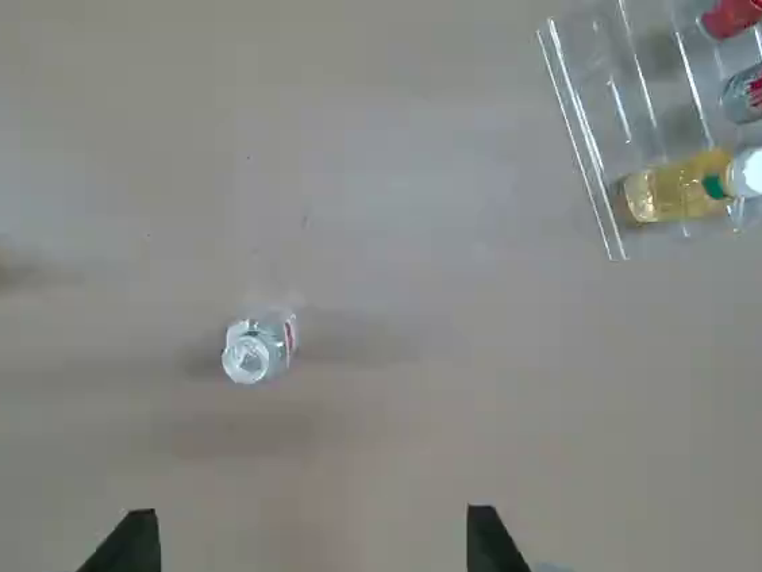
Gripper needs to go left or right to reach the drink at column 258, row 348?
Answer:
left
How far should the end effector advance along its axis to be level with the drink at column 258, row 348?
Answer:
12.4 inches
